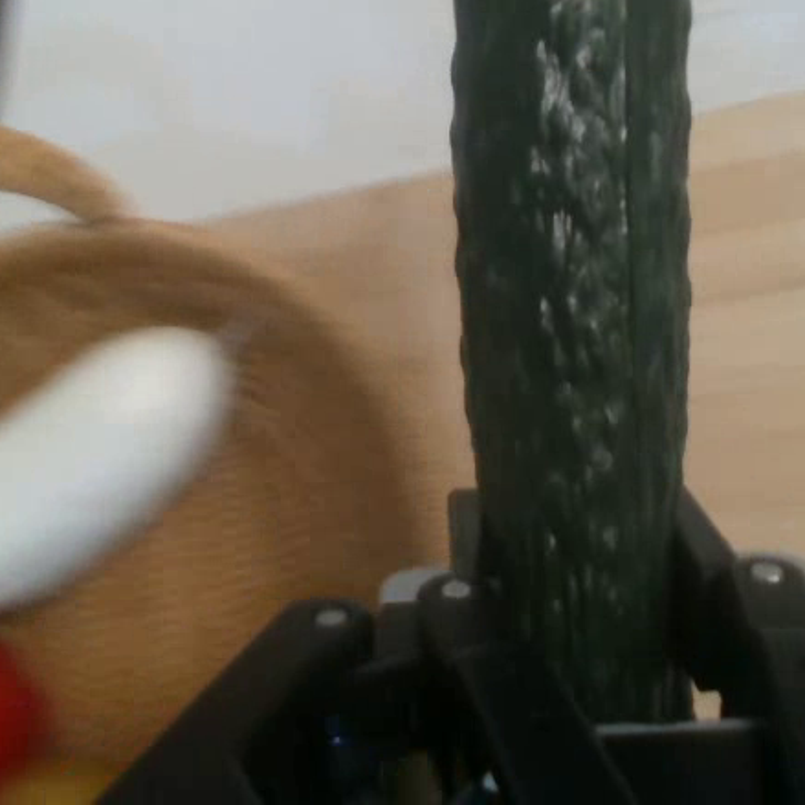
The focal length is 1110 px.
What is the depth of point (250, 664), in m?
0.12
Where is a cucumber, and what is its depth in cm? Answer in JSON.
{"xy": [576, 310], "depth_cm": 14.2}
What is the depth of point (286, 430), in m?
0.39
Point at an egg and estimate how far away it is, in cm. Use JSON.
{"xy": [59, 470], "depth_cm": 36.7}
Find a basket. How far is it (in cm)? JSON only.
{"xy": [279, 530], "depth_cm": 39.5}
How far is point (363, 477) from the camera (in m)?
0.37
